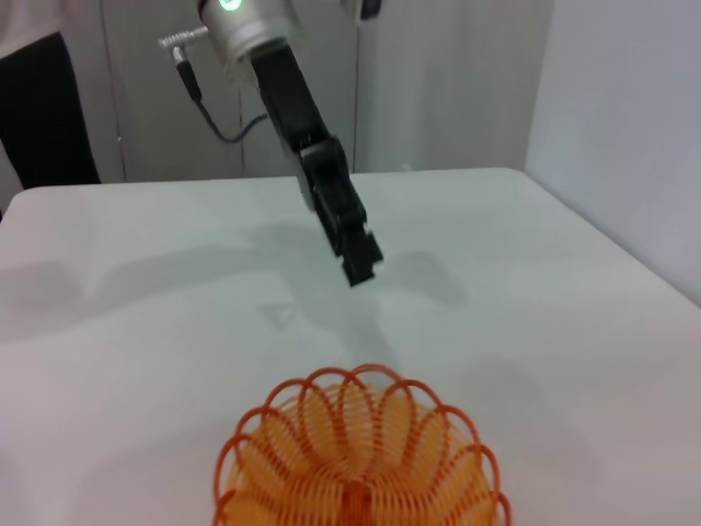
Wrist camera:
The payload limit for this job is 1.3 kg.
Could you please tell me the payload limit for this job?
1.3 kg
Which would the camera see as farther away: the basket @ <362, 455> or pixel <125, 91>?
Pixel <125, 91>.
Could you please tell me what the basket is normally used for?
Holding small items or food
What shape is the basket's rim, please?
Rounded, with scalloped loops
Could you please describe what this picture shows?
A robot arm with a black gripper reaches over a white table, with an orange woven basket in the foreground.
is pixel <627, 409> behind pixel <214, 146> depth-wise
No.
